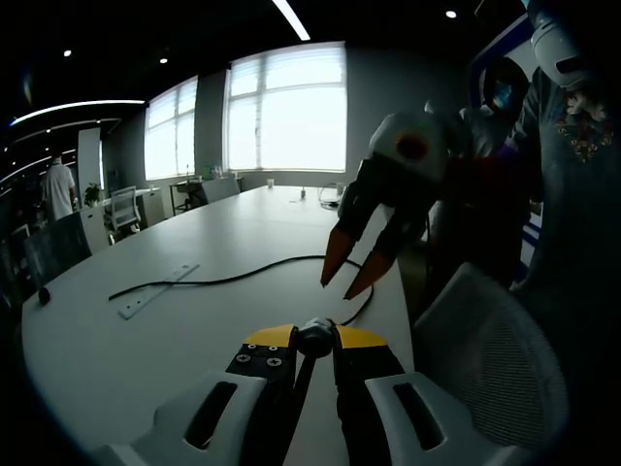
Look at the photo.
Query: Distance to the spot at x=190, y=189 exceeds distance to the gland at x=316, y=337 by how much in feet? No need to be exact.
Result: 8ft.
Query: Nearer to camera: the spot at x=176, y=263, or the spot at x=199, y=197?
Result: The spot at x=176, y=263.
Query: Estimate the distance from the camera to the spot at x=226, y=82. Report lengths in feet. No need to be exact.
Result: 8ft.
